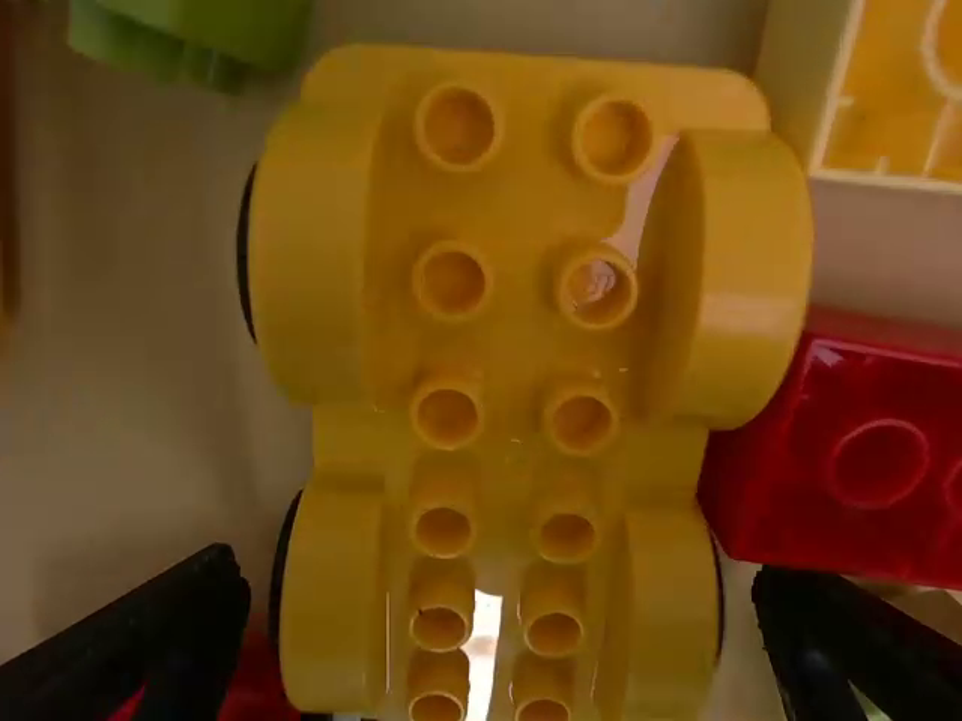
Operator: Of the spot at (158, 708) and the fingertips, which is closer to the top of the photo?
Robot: the fingertips
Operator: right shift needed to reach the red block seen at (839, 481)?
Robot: yep
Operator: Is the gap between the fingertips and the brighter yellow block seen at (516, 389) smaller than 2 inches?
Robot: yep
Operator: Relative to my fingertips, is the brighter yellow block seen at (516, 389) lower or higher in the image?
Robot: higher
